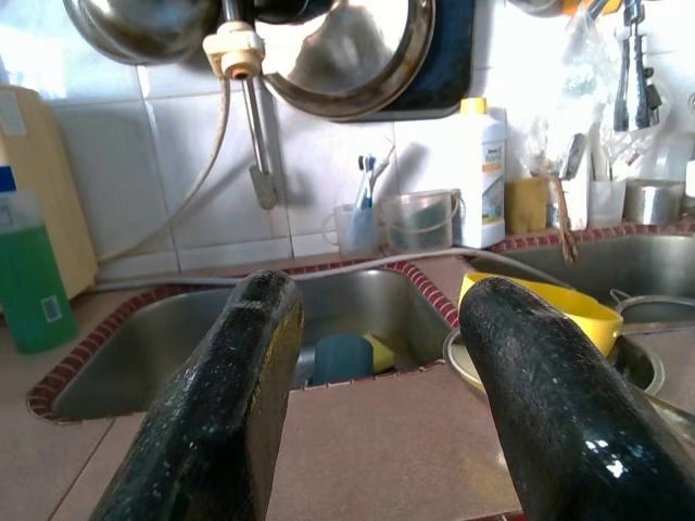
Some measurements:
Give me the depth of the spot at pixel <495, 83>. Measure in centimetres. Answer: Approx. 70.5 cm
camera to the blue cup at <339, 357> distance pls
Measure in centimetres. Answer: Approx. 54.4 cm
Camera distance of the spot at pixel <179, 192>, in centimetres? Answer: Approx. 68.1 cm
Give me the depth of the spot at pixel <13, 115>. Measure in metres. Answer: Approx. 0.503 m
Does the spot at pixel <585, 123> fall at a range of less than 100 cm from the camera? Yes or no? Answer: Yes
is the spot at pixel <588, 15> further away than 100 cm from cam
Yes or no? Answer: No
